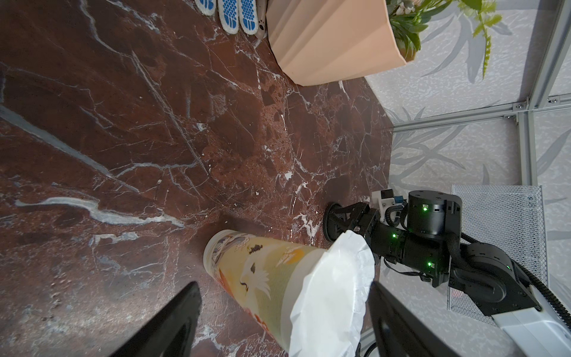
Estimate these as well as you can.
how far away is the cup at [262, 268] from the camera in this shot
Use centimeters.

approximately 17.5 cm

how far away is the spot at pixel [344, 135] from the camera in this shot
Use centimeters.

approximately 52.7 cm

how far away is the spot at pixel [258, 330] from the camera in this shot
Use centimeters.

approximately 32.3 cm

how far away is the spot at pixel [431, 50] from the camera in this shot
Use centimeters.

approximately 54.4 cm

